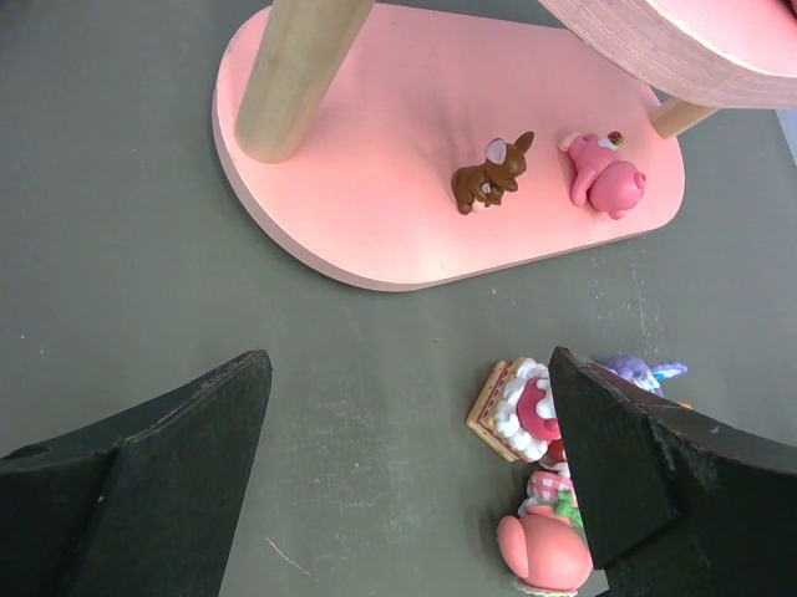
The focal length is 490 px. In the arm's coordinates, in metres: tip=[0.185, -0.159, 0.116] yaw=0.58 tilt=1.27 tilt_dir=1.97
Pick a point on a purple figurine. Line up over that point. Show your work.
Purple figurine: at (663, 372)
Where the gripper would land: (303, 405)
Gap right in the picture ≈ 0.243 m
Gap up in the picture ≈ 0.035 m
Picture right, in the arm's axes = (cos(yaw), sin(yaw)) = (cos(0.58), sin(0.58)) = (0.836, 0.548)
Picture up, in the arm's axes = (-sin(yaw), cos(yaw)) = (-0.548, 0.836)
Move = gap right × picture right + gap up × picture up = 0.243 × (0.836, 0.548) + 0.035 × (-0.548, 0.836) = (0.184, 0.162) m
Goal = tip + move = (0.185, -0.159) + (0.184, 0.162) = (0.369, 0.003) m
Distance to move = √(0.184² + 0.162²) = 0.245 m
Lined up already (within 0.02 m)? 0.245 ≥ 0.02, so no
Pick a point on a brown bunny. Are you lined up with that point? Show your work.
Brown bunny: at (482, 183)
Where the gripper would land: (303, 405)
Gap right in the picture ≈ 0.074 m
Gap up in the picture ≈ 0.119 m
Picture right, in the arm's axes = (cos(yaw), sin(yaw)) = (cos(0.58), sin(0.58)) = (0.836, 0.548)
Picture up, in the arm's axes = (-sin(yaw), cos(yaw)) = (-0.548, 0.836)
Move = gap right × picture right + gap up × picture up = 0.074 × (0.836, 0.548) + 0.119 × (-0.548, 0.836) = (-0.003, 0.140) m
Goal = tip + move = (0.185, -0.159) + (-0.003, 0.140) = (0.182, -0.019) m
Distance to move = √((-0.003)² + 0.140²) = 0.140 m
Lined up (within 0.02 m)? 0.140 ≥ 0.02, so no
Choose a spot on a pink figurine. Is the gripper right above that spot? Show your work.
Pink figurine: at (610, 180)
Where the gripper would land: (303, 405)
Gap right in the picture ≈ 0.178 m
Gap up in the picture ≈ 0.151 m
Picture right, in the arm's axes = (cos(yaw), sin(yaw)) = (cos(0.58), sin(0.58)) = (0.836, 0.548)
Picture up, in the arm's axes = (-sin(yaw), cos(yaw)) = (-0.548, 0.836)
Move = gap right × picture right + gap up × picture up = 0.178 × (0.836, 0.548) + 0.151 × (-0.548, 0.836) = (0.066, 0.224) m
Goal = tip + move = (0.185, -0.159) + (0.066, 0.224) = (0.251, 0.065) m
Distance to move = √(0.066² + 0.224²) = 0.234 m
Lined up (within 0.02 m)? 0.234 ≥ 0.02, so no
